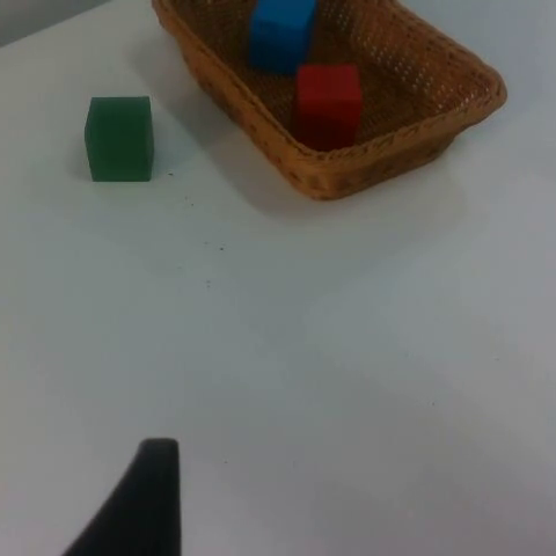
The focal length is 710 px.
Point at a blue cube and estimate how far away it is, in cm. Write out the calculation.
Location: (282, 23)
Opposite edges: (250, 31), (310, 38)
Size in the image = sqrt((310 - 250)^2 + (38 - 31)^2) = 60 px
True size: about 5.5 cm
Distance = focal length * true size / size in the image = 710 * 5.5 / 60 = 65.1 cm
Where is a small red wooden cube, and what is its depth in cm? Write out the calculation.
Location: (328, 89)
Opposite edges: (294, 107), (360, 107)
Size in the image = 360 - 294 = 66 px
True size: about 5.1 cm
Distance = focal length * true size / size in the image = 710 * 5.1 / 66 = 54.9 cm
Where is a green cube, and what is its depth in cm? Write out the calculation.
Location: (119, 144)
Opposite edges: (119, 97), (119, 181)
Size in the image = 181 - 97 = 84 px
True size: about 6.7 cm
Distance = focal length * true size / size in the image = 710 * 6.7 / 84 = 56.6 cm
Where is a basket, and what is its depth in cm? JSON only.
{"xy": [429, 89], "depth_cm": 61.7}
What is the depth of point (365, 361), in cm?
47.3
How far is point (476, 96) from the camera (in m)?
0.577
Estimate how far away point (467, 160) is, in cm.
60.0
